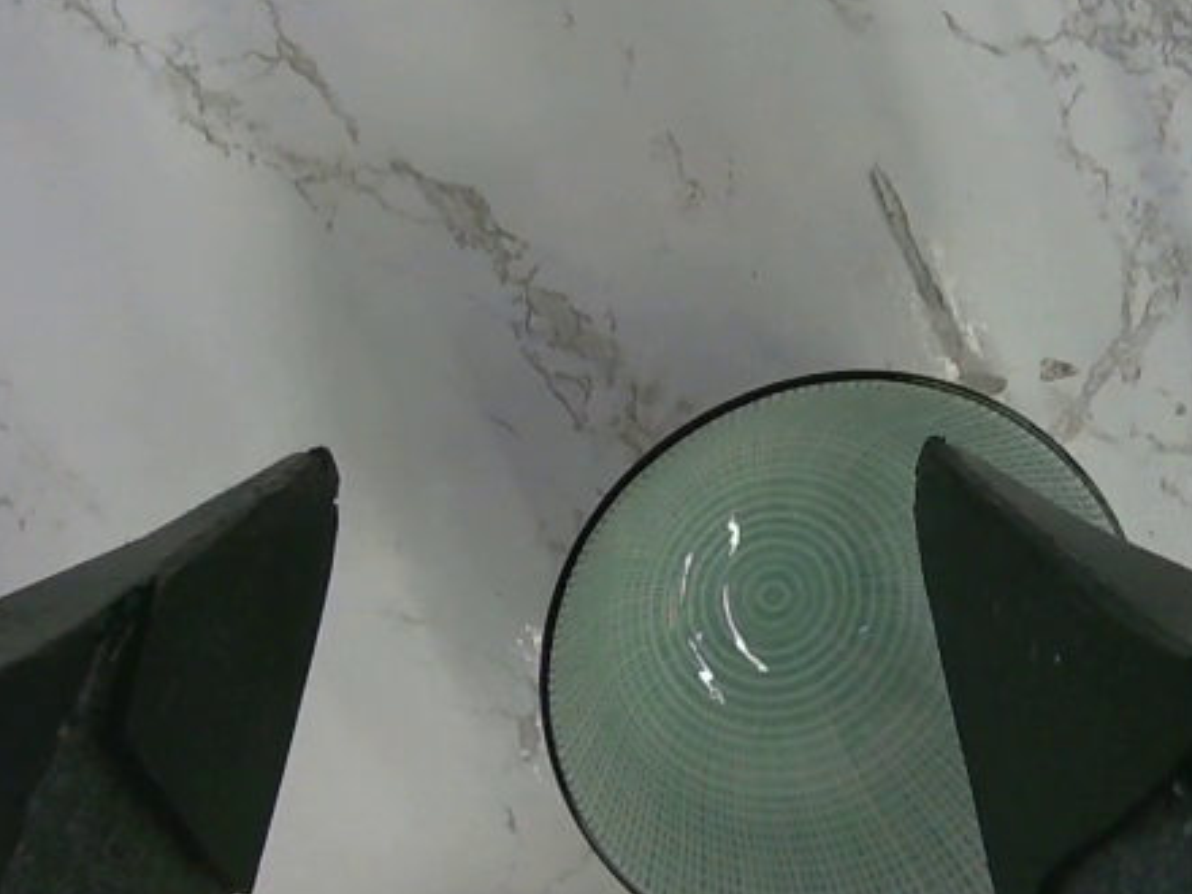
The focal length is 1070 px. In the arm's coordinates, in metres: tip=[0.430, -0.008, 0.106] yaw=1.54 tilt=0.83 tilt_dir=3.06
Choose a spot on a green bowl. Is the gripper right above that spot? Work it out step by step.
Green bowl: at (757, 754)
Where the gripper would land: (607, 401)
Gap right in the image ≈ 0.030 m
Gap up in the image ≈ -0.074 m
Image right, in the arm's axes = (cos(yaw), sin(yaw)) = (cos(1.54), sin(1.54)) = (0.031, 1.000)
Image up, in the arm's axes = (-sin(yaw), cos(yaw)) = (-1.000, 0.031)
Move = gap right × image right + gap up × image up = 0.030 × (0.031, 1.000) + (-0.074) × (-1.000, 0.031) = (0.075, 0.028) m
Goal = tip + move = (0.430, -0.008) + (0.075, 0.028) = (0.505, 0.020) m
Distance to move = √(0.075² + 0.028²) = 0.080 m
Lined up (within 0.02 m)? 0.080 ≥ 0.02, so no
